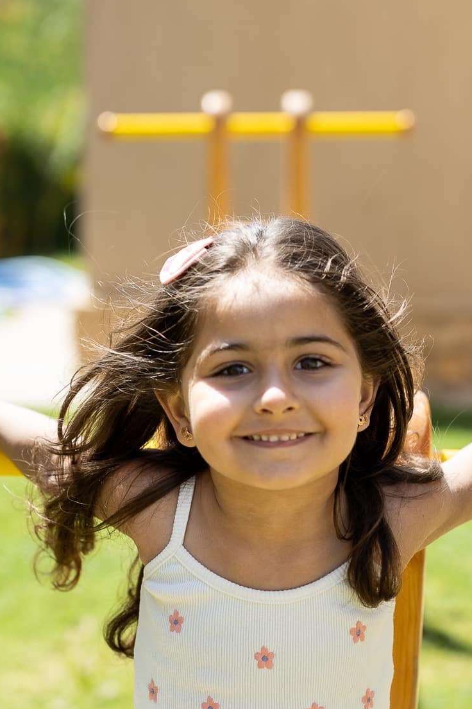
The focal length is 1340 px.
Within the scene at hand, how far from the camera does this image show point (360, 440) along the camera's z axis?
1745mm

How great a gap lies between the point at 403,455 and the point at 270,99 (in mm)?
5704

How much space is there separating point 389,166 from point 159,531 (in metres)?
5.82

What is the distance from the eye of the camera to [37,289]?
11026 mm

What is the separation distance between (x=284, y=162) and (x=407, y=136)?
2.29 ft

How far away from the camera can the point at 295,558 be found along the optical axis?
5.35ft

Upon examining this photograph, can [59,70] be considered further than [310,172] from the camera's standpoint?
Yes

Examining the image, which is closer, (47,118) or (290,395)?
(290,395)

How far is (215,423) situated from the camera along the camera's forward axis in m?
1.52

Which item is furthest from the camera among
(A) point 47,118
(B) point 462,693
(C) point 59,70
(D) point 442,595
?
(C) point 59,70

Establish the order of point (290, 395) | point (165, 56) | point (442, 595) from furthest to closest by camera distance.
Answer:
point (165, 56) → point (442, 595) → point (290, 395)

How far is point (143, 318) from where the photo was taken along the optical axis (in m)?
1.69

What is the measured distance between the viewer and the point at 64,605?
416cm

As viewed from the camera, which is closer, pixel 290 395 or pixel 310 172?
pixel 290 395

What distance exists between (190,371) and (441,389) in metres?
5.76

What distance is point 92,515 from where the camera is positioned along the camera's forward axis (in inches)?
66.8

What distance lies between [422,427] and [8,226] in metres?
12.5

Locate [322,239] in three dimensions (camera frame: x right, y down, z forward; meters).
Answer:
(0.11, -0.14, 1.66)

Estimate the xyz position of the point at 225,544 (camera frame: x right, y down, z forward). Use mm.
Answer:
(-13, 233, 1639)

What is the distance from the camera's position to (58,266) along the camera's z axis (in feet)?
41.5

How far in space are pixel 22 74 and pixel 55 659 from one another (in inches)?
796

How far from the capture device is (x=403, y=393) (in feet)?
5.67

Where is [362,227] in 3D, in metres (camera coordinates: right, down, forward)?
(0.69, -0.69, 7.33)
